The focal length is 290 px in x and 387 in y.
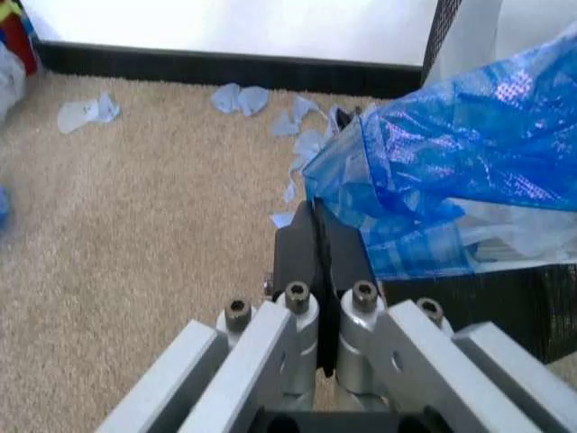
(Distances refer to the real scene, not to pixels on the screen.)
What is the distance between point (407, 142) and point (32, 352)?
0.420 metres

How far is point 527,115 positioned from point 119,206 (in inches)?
18.13

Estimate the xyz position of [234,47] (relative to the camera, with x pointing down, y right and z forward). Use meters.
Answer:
(-0.227, -0.091, 0.513)

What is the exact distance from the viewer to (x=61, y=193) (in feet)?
1.429

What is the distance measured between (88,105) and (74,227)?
215 millimetres

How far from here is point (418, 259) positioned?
0.390 feet

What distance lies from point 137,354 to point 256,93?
0.370 meters

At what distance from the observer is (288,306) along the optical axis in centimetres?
8.8

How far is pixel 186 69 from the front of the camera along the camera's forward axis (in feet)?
1.772

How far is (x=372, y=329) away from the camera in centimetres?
8.2

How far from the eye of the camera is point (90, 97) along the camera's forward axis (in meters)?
0.538

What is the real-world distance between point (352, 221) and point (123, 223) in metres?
0.384

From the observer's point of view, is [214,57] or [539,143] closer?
[539,143]

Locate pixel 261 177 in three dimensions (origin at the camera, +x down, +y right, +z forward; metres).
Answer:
(-0.049, -0.040, 0.452)

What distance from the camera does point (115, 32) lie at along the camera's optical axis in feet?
1.695

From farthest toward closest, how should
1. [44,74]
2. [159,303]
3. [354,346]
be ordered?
[44,74] → [159,303] → [354,346]

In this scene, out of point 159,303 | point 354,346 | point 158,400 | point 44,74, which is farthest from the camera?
point 44,74

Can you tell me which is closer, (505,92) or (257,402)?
(257,402)

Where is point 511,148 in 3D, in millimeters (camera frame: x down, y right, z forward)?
(-19, 79, 102)

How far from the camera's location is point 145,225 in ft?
1.346

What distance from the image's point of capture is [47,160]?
467mm

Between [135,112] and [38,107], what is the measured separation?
0.588 feet

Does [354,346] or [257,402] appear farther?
[354,346]
